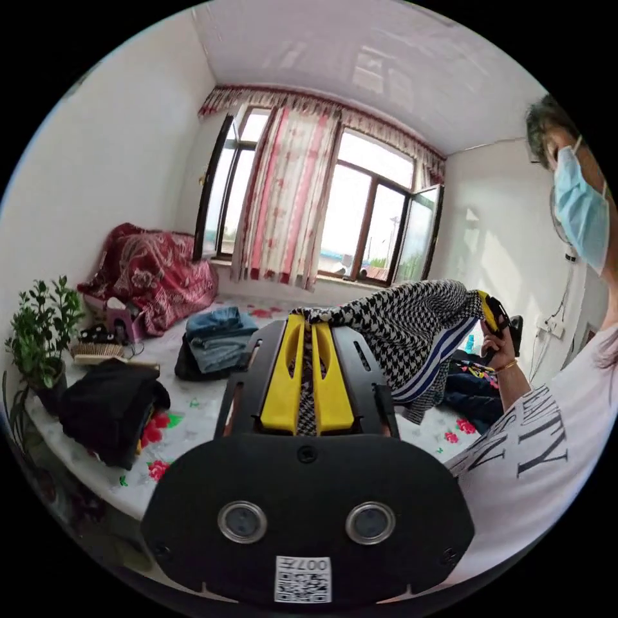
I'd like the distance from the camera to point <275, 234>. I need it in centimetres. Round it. 201 centimetres.
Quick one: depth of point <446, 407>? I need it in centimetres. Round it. 92 centimetres.
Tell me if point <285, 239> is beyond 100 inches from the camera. No.
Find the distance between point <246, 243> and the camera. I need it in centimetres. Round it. 199 centimetres.
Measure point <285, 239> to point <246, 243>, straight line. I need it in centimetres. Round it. 48 centimetres.
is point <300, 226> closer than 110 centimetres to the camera No.
